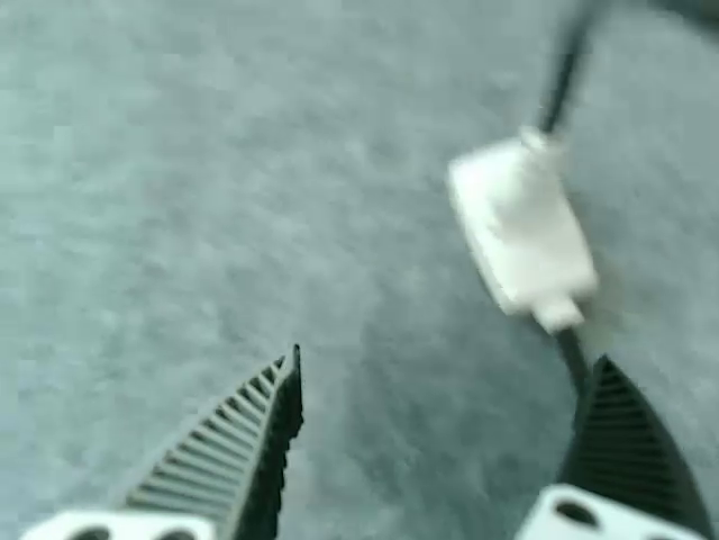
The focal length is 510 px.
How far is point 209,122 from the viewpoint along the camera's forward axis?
19.6 centimetres

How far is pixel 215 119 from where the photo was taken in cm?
19.6

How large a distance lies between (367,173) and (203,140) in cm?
6.5

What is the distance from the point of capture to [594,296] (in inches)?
6.28

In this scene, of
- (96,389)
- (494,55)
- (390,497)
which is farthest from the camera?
(494,55)

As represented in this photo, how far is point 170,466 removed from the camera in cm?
8.7

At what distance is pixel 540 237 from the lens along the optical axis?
16.0 centimetres

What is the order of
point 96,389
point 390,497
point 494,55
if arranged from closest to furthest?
point 390,497, point 96,389, point 494,55

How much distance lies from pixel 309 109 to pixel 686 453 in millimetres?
166

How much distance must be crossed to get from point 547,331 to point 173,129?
0.154 m

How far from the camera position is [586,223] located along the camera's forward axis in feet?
0.548

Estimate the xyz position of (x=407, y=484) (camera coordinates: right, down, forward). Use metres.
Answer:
(0.015, 0.063, 0.149)

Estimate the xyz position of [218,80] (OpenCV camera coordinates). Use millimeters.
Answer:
(-55, -75, 202)

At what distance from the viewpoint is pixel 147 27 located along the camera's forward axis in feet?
0.702

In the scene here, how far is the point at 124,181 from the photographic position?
192mm

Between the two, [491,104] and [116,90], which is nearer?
[491,104]

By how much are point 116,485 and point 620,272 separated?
0.171 meters

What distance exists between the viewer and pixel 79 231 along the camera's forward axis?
0.188 m

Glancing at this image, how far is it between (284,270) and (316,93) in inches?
2.81

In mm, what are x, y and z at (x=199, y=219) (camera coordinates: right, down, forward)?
(-57, -18, 184)

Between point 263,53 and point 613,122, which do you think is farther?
point 263,53

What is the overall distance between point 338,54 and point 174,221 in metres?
0.090
